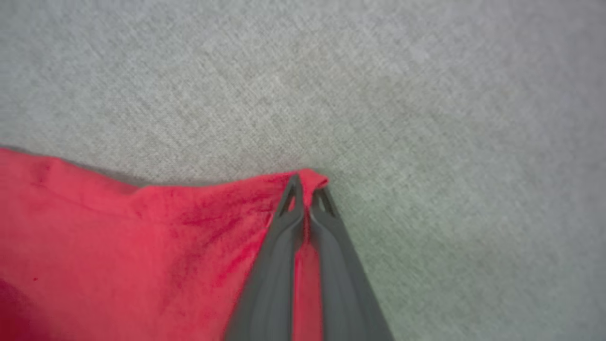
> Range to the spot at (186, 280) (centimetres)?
9.6
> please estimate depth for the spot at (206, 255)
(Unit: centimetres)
9.6
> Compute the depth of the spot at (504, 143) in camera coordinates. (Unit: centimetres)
10.3
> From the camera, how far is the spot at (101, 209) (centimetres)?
9.2
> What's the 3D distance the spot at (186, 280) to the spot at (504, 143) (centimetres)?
15.3
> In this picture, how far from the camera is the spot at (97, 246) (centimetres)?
9.4
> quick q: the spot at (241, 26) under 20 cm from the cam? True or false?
True
